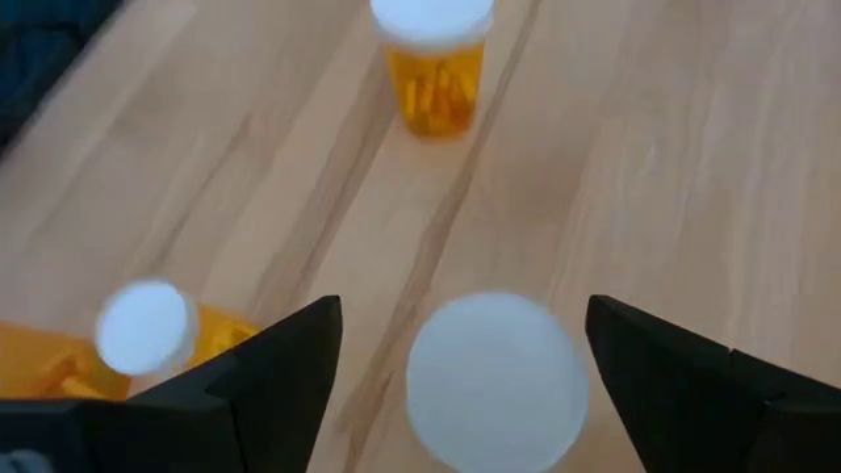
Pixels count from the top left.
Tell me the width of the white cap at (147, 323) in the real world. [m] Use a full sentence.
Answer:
The white cap at (147, 323) has a width of 0.028 m.
